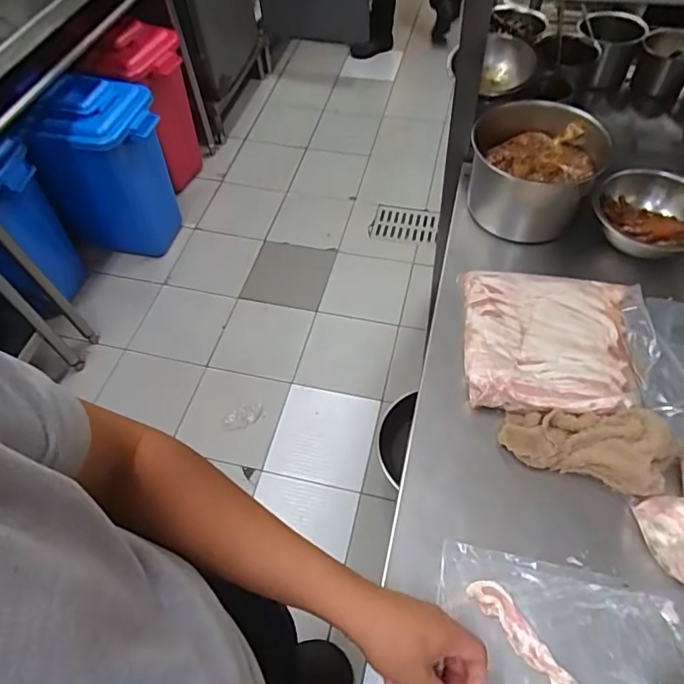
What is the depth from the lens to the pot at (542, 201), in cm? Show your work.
Edges: (470, 143), (611, 143)
Actual span parallel to the image plane ≈ 22.9 cm
Span in pixels = 611 - 470 = 141 px
Focal length ≈ 500 px
Distance = focal length · actual span / span in pixels = 500 · 22.9 / 141 = 81.2 cm
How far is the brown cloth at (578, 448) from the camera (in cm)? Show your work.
Edges: (505, 414), (673, 462)
Actual span parallel to the image plane ≈ 20.1 cm
Span in pixels = √((673 - 505)² + (462 - 414)²) = 175 px
Distance = focal length · actual span / span in pixels = 500 · 20.1 / 175 = 57.4 cm
